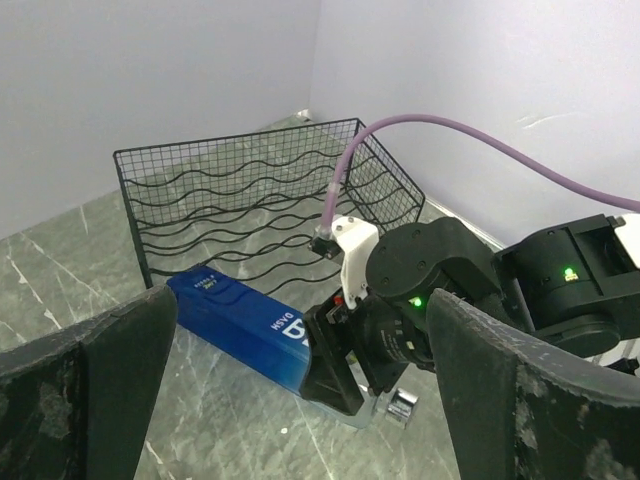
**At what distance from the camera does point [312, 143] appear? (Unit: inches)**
35.1 inches

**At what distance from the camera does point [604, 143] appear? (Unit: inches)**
24.3 inches

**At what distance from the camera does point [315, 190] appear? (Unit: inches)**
31.0 inches

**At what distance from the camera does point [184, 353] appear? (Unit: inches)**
21.2 inches

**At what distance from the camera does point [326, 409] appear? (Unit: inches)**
20.2 inches

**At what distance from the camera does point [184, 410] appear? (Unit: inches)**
19.3 inches

